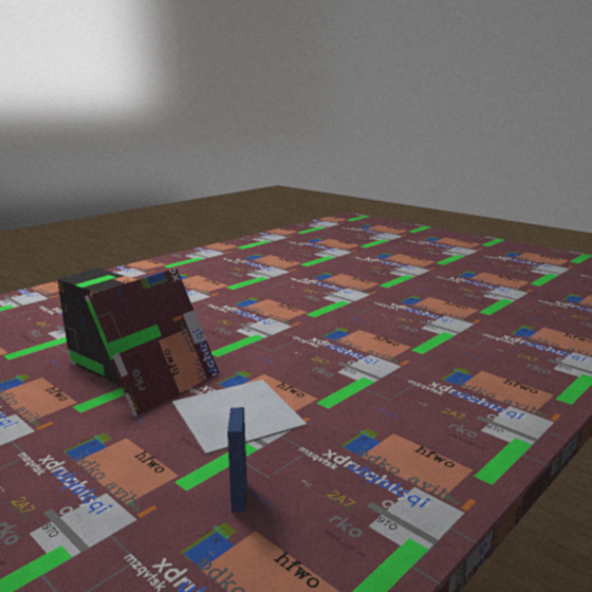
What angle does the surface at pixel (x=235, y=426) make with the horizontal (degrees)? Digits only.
2
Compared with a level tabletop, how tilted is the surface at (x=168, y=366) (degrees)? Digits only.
62
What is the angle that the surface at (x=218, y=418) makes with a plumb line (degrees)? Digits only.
90
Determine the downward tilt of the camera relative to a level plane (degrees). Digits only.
20
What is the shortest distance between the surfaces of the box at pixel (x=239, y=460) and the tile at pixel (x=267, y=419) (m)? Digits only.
0.050
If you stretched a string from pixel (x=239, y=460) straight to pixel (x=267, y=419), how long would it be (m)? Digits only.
0.142
